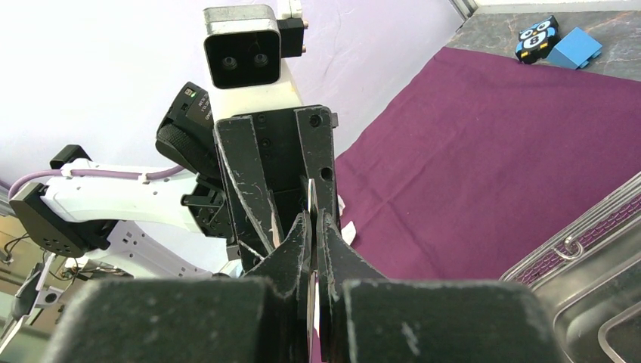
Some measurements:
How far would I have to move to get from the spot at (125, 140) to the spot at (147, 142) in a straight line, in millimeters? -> 47mm
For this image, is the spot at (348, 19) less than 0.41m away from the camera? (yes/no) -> No
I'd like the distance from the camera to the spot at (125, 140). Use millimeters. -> 751mm
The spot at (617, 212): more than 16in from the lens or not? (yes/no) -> No
